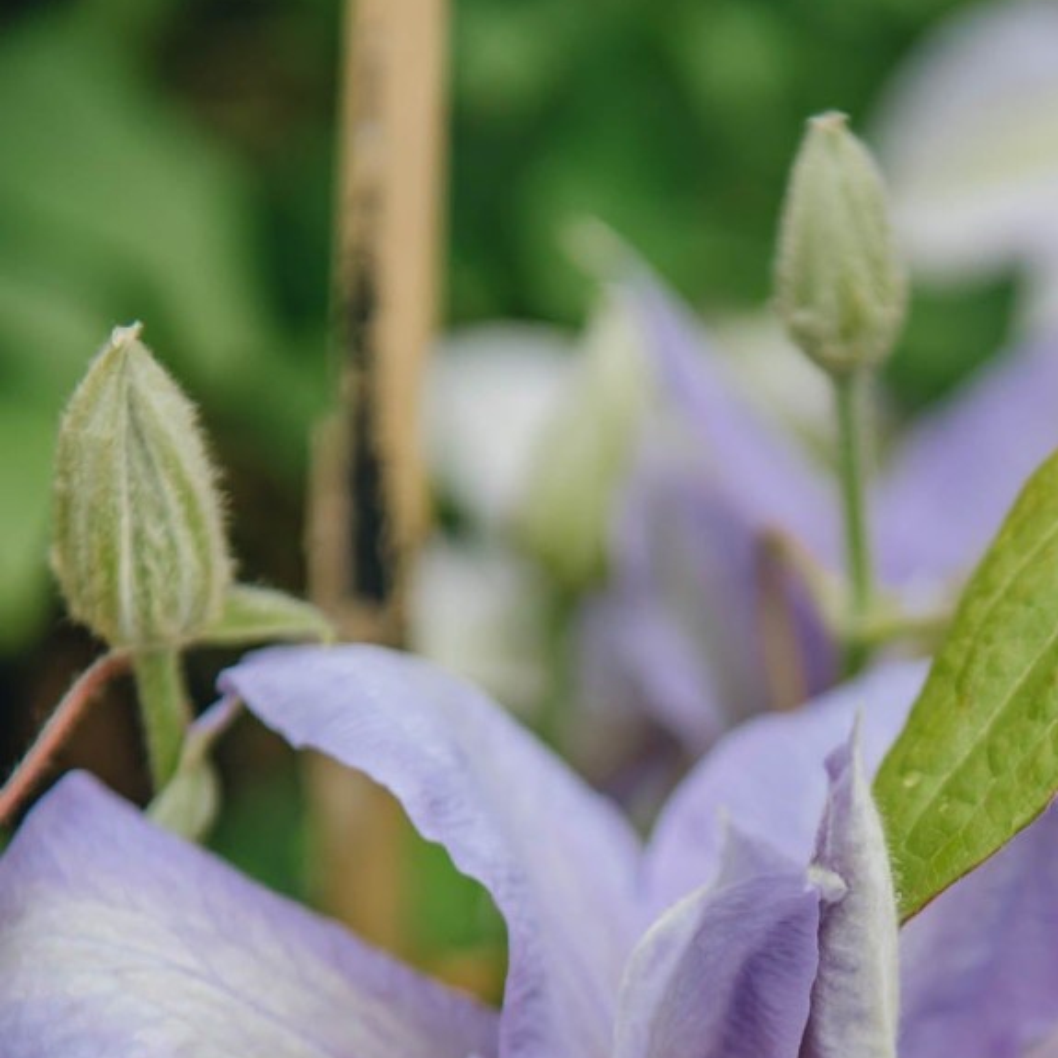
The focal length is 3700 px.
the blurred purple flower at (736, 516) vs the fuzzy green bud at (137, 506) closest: fuzzy green bud
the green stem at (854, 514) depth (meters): 0.37
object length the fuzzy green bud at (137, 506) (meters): 0.03
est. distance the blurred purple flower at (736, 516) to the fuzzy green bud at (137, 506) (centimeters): 12
